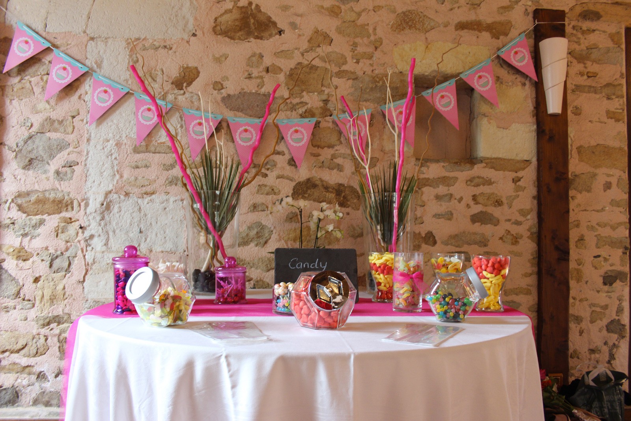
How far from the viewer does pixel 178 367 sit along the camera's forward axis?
90cm

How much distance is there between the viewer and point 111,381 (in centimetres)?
98

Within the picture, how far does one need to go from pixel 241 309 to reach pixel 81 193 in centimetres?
131

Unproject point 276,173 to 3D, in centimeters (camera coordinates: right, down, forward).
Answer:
(-21, -20, 226)

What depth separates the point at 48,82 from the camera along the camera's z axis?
7.09 ft

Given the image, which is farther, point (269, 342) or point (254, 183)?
point (254, 183)

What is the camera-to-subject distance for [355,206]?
2270 mm

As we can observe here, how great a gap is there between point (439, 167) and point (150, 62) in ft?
5.46

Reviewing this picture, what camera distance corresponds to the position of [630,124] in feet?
7.85

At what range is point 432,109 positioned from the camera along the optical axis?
2463 millimetres

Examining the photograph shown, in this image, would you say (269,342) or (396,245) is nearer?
(269,342)

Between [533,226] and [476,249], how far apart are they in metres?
0.34

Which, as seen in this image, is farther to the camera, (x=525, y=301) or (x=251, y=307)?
(x=525, y=301)

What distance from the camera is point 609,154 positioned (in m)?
2.31

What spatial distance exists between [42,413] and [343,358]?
77.6 inches

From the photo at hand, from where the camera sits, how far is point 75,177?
218cm

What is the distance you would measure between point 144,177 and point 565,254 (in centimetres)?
228

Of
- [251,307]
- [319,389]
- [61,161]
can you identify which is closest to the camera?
[319,389]

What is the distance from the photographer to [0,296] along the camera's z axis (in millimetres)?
2121

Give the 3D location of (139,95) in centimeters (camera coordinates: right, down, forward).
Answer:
(-93, -60, 218)

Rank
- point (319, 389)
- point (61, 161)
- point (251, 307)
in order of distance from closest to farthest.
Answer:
point (319, 389) → point (251, 307) → point (61, 161)

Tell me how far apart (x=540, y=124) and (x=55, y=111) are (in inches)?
102

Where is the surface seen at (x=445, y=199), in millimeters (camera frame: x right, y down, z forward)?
(712, -59, 2287)
